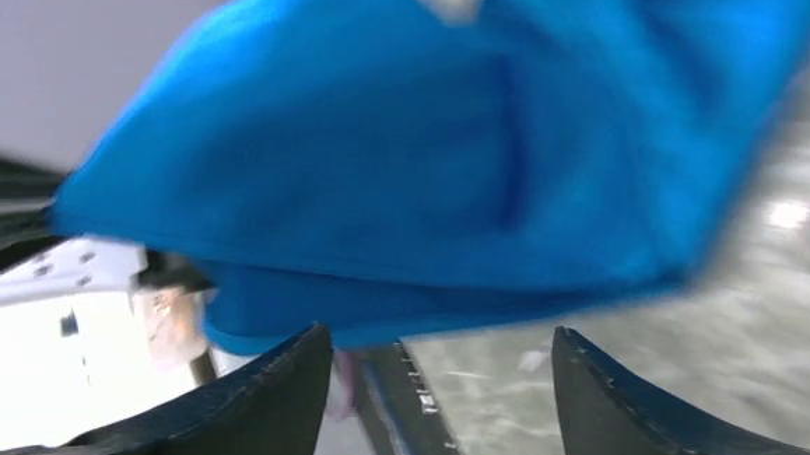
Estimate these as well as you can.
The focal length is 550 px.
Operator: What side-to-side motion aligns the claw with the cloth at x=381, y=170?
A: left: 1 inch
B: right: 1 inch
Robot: A
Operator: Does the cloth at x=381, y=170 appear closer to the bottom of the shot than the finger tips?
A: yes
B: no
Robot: B
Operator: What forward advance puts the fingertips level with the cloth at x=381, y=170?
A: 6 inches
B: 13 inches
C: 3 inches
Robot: C
